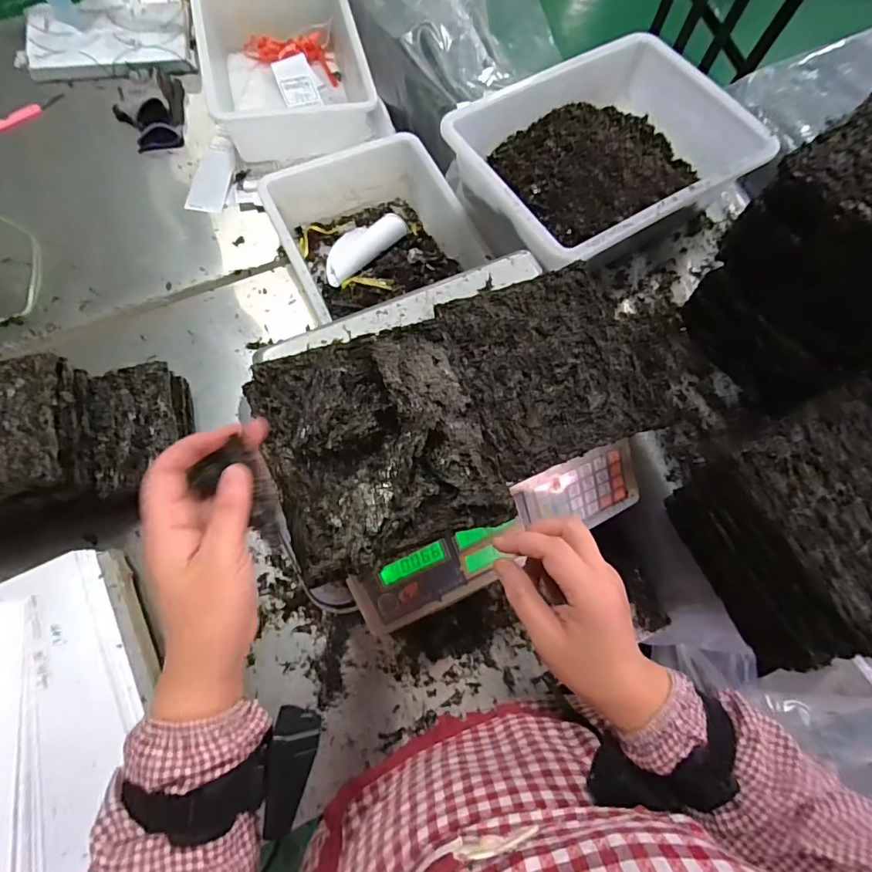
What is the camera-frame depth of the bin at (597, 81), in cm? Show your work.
Edge pixels: (470, 218), (739, 102)
Actual span across the line of sight ≈ 40.3 cm
Apparent span = √((739 − 470)² + (218 − 102)²) = 293 px
Focal length ≈ 490 px
Depth = focal length × actual span / apparent span = 490 × 40.3 / 293 = 67.4 cm
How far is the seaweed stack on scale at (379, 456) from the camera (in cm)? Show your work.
Edge pixels: (340, 342), (409, 551)
Actual span across the line of sight ≈ 18.8 cm
Apparent span = √((409 − 340)² + (551 − 342)²) = 220 px
Depth = focal length × actual span / apparent span = 490 × 18.8 / 220 = 41.9 cm
